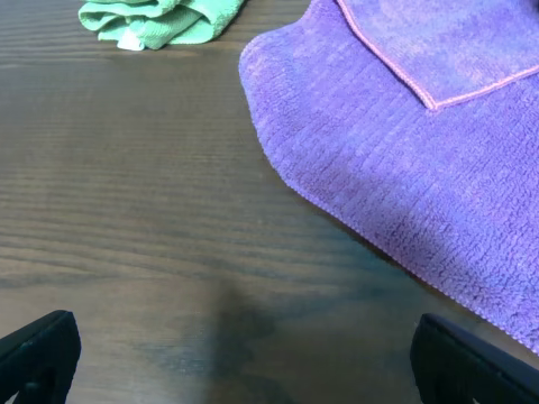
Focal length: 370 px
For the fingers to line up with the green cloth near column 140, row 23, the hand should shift 79 millimeters left.
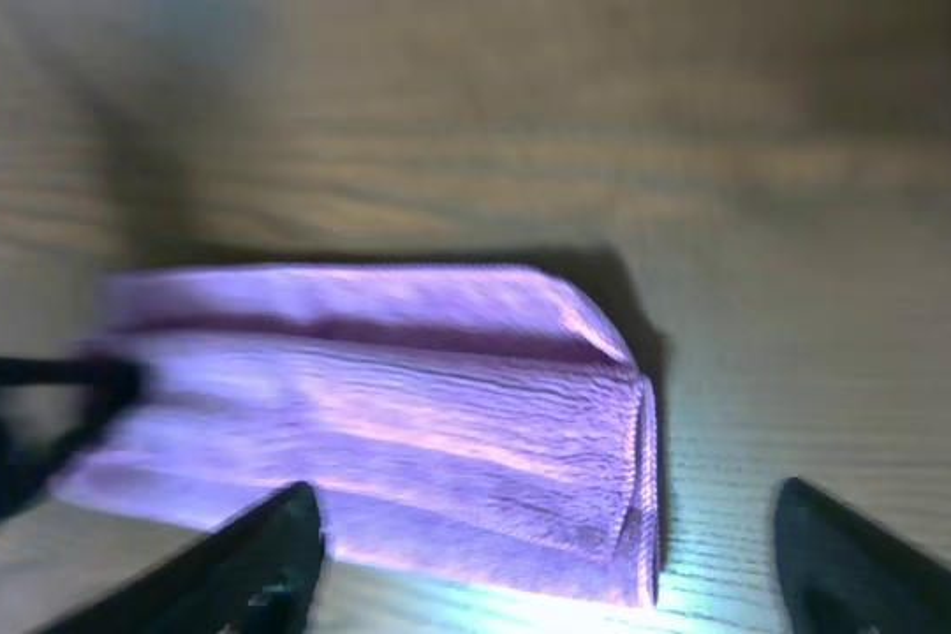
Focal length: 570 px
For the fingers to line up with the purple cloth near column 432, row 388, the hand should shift 44 millimeters left.
